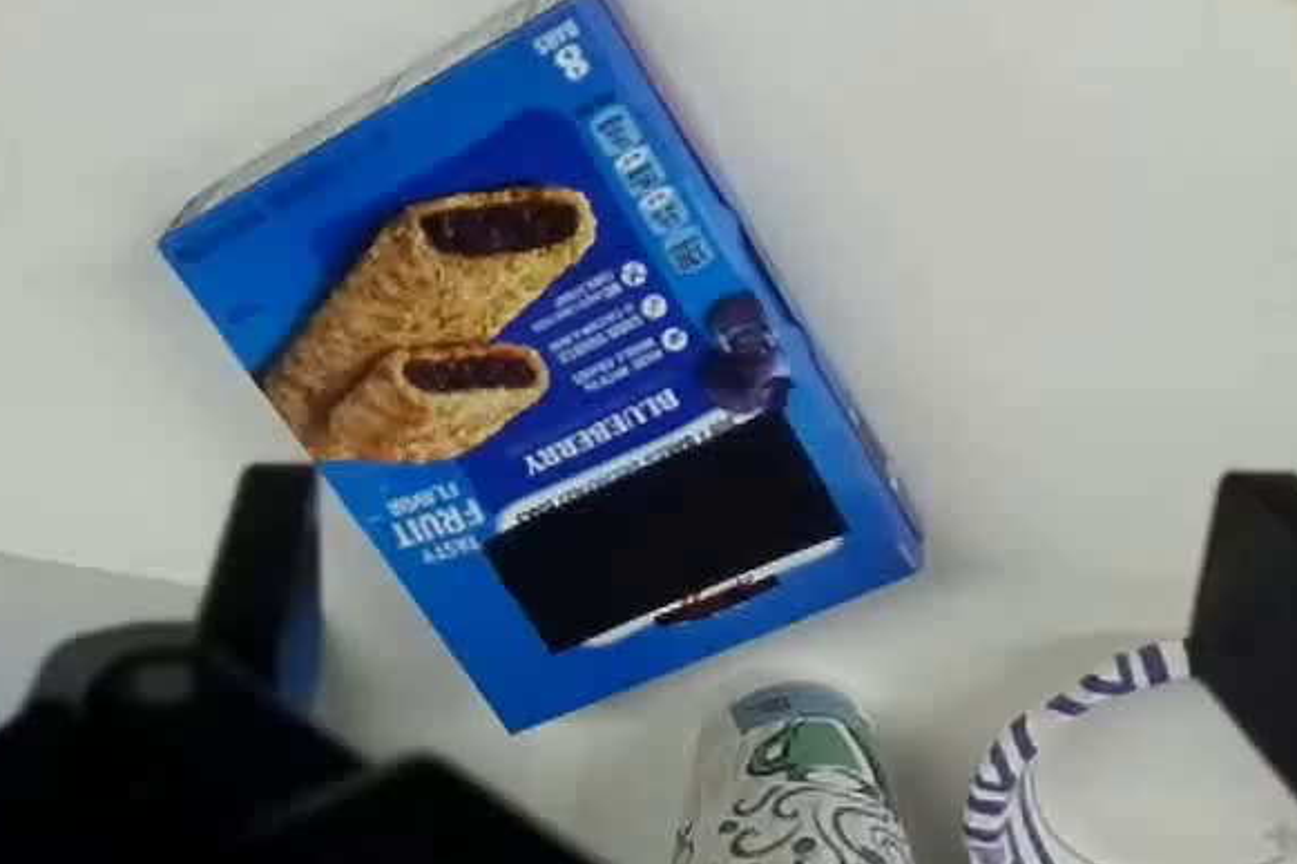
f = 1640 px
<question>How about the blue snack box, does it exceed 10 cm across?</question>
<answer>Yes</answer>
